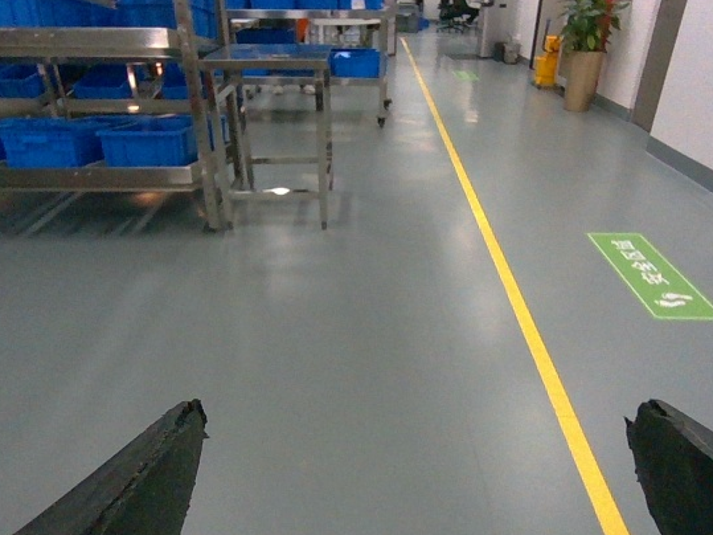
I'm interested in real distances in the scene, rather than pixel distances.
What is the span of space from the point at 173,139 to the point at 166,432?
96.72 inches

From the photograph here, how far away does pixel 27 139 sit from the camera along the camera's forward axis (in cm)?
237.2

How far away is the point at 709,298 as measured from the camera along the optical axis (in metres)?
2.077

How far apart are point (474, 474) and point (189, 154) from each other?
1.897m

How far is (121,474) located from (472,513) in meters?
1.306

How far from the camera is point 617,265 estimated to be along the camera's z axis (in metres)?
2.327

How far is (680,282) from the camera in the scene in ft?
7.181

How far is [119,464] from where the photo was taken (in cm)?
7.9

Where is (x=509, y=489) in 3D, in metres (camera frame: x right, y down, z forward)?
(0.378, 0.547, 1.276)

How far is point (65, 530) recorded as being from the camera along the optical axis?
0.214ft

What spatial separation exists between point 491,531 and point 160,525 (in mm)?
1276

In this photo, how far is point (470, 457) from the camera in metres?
1.370

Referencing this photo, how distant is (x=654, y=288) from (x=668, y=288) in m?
0.060

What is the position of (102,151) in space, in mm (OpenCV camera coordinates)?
(-1211, -550, 2582)

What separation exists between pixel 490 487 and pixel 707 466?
1.336 m

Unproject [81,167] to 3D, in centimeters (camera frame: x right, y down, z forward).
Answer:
(-121.4, -43.9, 238.7)

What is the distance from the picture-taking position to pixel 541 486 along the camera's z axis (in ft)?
4.208

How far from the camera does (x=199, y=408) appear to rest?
3.97 inches
